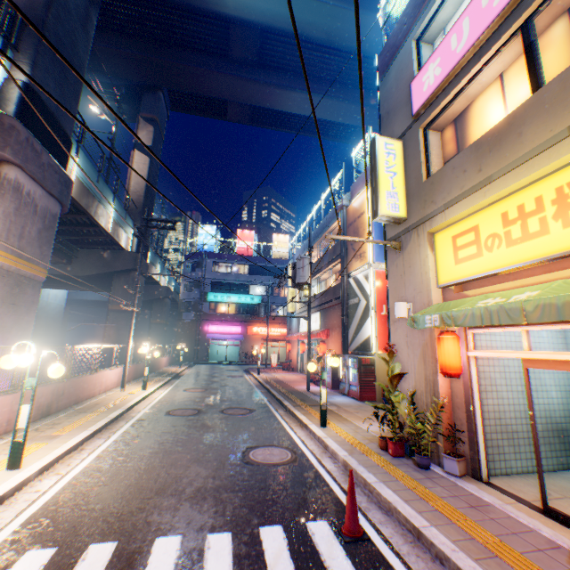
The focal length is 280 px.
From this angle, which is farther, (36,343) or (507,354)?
(36,343)

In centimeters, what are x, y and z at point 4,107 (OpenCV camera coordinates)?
(-901, -572, 917)

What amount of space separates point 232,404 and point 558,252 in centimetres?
1232

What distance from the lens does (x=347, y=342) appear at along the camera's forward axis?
1678cm

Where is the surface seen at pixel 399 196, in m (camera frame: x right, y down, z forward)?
(3.24, -2.51, 8.08)

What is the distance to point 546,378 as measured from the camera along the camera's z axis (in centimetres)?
661

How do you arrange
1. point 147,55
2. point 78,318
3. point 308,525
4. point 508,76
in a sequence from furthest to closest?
1. point 78,318
2. point 147,55
3. point 508,76
4. point 308,525

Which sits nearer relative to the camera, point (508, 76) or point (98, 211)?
point (508, 76)

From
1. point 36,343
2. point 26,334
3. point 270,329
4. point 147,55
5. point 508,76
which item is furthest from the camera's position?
point 270,329

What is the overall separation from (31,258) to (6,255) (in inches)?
46.8

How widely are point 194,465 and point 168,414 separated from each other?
5.10m

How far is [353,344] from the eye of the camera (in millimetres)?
16125

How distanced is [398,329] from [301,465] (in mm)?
4276

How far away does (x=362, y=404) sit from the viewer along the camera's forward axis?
502 inches

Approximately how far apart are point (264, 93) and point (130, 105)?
12232mm

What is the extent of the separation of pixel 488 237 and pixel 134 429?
10733 millimetres

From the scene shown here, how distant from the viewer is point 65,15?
11.2 meters

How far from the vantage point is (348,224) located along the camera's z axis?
17.9m

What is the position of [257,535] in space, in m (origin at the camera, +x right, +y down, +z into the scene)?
(-0.39, 3.61, 4.11)

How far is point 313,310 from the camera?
24156 millimetres

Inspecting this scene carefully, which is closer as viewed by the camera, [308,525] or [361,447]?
[308,525]

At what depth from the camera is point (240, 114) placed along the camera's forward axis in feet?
96.5

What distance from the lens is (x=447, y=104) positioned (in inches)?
273
